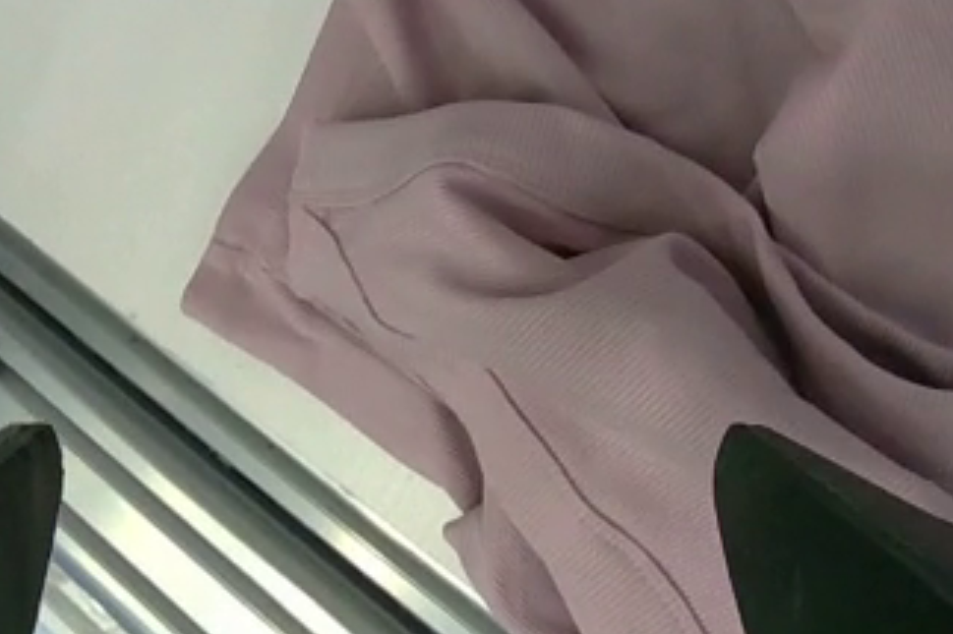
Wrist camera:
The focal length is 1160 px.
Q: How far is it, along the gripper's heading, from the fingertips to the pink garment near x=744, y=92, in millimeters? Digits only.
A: 152
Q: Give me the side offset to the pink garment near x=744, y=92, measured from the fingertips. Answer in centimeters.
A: right: 9.2
